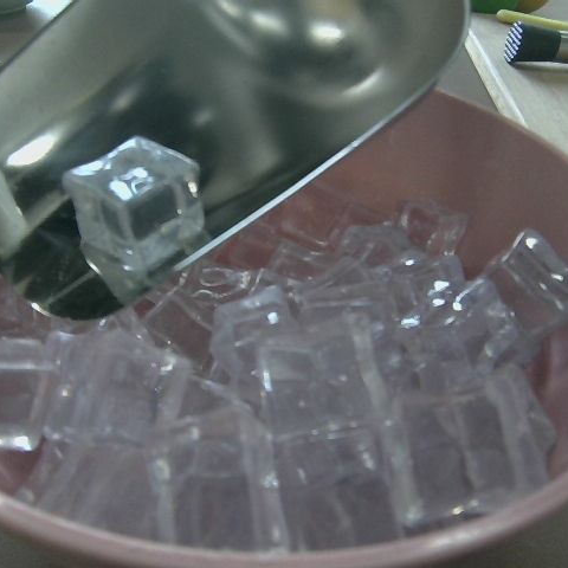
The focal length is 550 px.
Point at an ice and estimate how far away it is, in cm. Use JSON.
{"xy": [139, 212], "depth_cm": 13.2}
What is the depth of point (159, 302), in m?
0.187
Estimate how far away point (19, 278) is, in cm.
13.6
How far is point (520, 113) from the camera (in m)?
0.393
